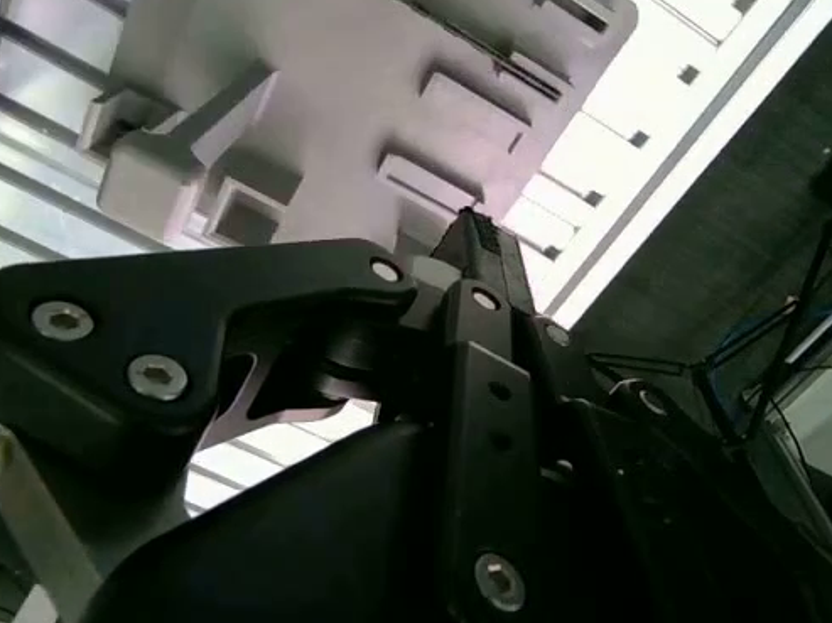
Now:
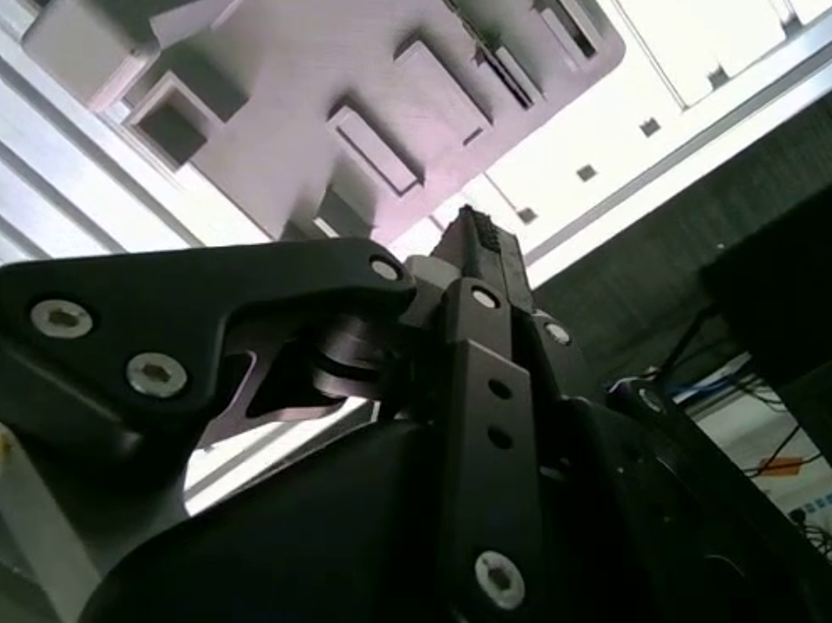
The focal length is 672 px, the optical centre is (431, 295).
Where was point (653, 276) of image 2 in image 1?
[762, 204]
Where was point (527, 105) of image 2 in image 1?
[555, 97]
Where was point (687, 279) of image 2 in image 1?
[800, 196]
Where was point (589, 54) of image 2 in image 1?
[601, 29]
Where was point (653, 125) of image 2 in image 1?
[692, 72]
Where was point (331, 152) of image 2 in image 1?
[390, 199]
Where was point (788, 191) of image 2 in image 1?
out of view
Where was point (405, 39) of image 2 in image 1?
[424, 75]
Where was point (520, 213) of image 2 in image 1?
[586, 198]
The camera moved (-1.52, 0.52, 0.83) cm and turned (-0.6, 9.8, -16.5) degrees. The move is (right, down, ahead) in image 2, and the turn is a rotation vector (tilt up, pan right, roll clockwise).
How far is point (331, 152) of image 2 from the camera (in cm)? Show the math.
In image 1: (390, 199)
Lens distortion: small
With the camera's turn undone = (390, 199) rotated by (0.6, -9.8, 16.5) degrees = (305, 165)
Disparity in x = 305 - 331 = -26 px
Pixels from centre = 305 - 431 = -126 px
Depth = (focal length × move right - pixels from centre × move ahead) / disparity = (672 × (-1.52) - (-126) × 0.83) / (-26) = (-1021.44 - (-104.58)) / (-26) = -916.86 / (-26) = 35.3 cm
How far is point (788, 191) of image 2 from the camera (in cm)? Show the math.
In image 1: out of view, so can't triangulate
Estimated depth ≈ 121.7 cm
